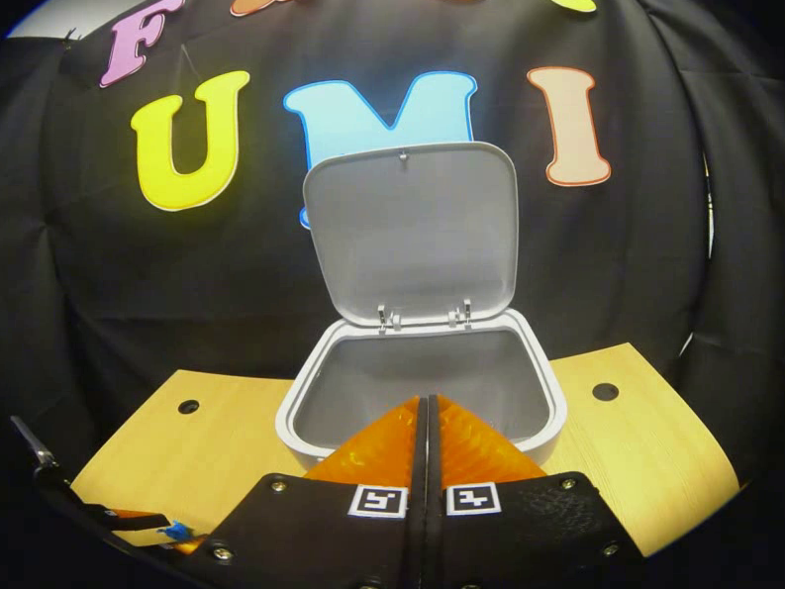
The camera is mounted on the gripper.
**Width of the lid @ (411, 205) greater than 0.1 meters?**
Yes

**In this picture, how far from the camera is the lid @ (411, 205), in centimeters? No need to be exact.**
27 centimeters

